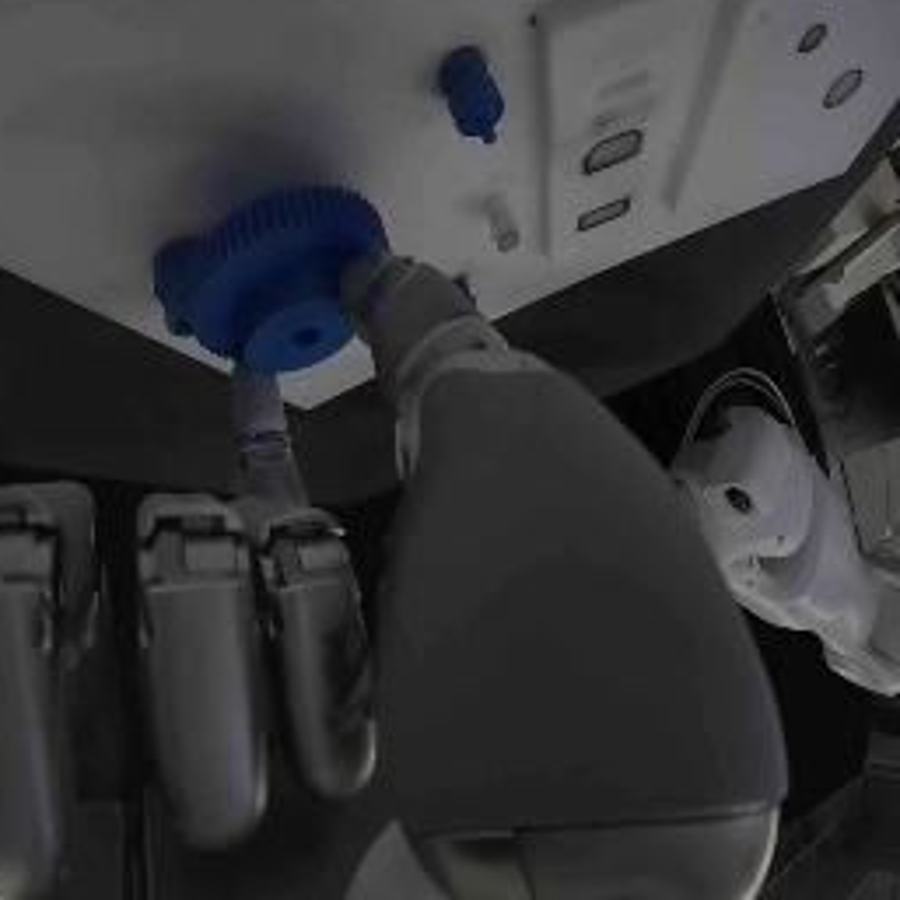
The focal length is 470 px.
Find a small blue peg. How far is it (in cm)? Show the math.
Location: (471, 89)
Opposite edges: (452, 53), (492, 142)
Size in pixels = sqrt((492 - 452)^2 + (142 - 53)^2) = 98 px
Actual size ≈ 2.3 cm
Distance = focal length * actual size / size in pixels = 470 * 2.3 / 98 = 11.0 cm
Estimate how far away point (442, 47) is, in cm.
10.5
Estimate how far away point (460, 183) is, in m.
0.156
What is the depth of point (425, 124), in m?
0.127
